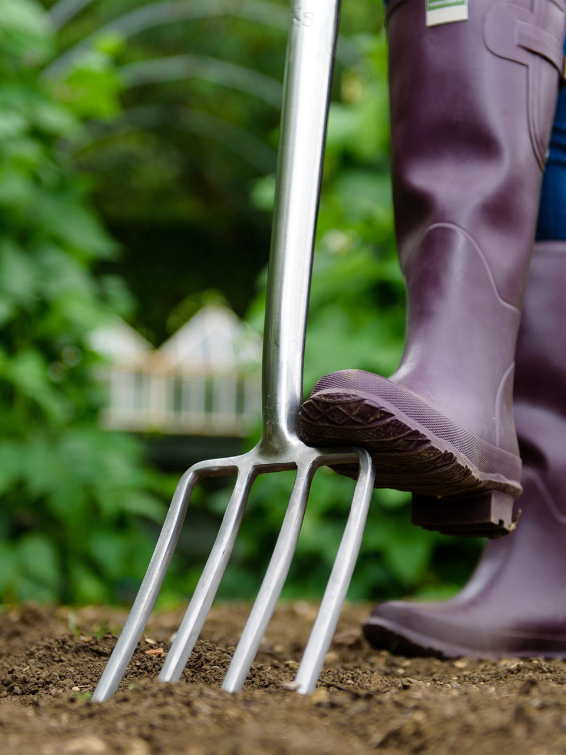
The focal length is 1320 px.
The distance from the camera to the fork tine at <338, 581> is 1.14 m.
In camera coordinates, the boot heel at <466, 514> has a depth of 1.34 m.
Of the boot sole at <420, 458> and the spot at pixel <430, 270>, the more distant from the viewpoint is the spot at pixel <430, 270>.
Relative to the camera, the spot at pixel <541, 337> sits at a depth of 1.60 m.
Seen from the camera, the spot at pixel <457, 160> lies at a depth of 1.44 m.
